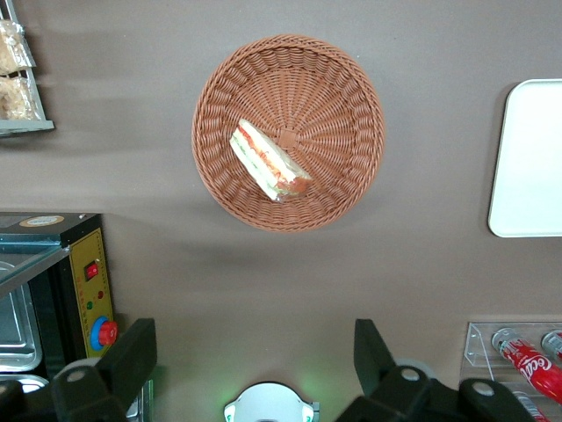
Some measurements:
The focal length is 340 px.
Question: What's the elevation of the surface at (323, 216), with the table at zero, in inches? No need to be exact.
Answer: Its height is 2 inches.

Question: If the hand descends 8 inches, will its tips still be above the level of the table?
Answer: yes

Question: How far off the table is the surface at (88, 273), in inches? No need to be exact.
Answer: It's 3 inches up.

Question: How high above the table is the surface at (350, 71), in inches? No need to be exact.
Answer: Its height is 2 inches.

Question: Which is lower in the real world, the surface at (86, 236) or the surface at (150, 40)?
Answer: The surface at (150, 40) is lower.

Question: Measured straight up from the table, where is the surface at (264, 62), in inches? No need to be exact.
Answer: Its height is 1 inch.

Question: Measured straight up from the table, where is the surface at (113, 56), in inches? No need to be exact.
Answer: Its height is 0 inches.

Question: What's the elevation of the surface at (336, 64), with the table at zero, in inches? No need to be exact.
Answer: Its height is 2 inches.

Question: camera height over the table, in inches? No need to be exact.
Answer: It's 23 inches up.

